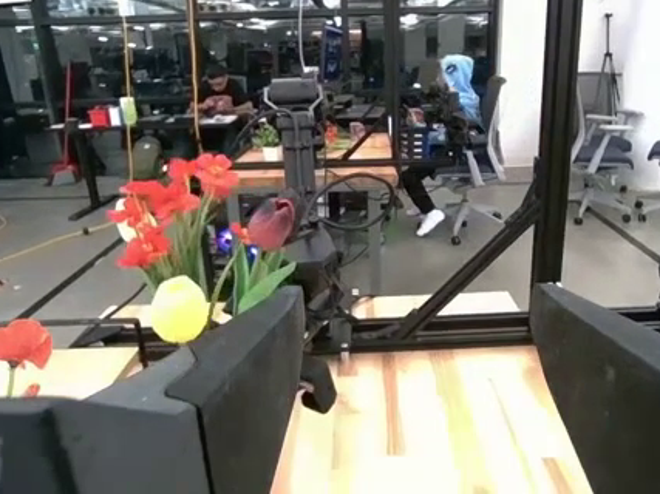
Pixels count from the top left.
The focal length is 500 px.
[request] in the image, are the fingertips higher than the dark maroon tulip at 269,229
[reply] No.
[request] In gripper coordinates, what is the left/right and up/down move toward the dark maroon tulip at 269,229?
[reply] Go 9.9 cm to the left and 9.1 cm down.
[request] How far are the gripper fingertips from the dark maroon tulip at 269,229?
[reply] 31.6 cm from the fingertips.
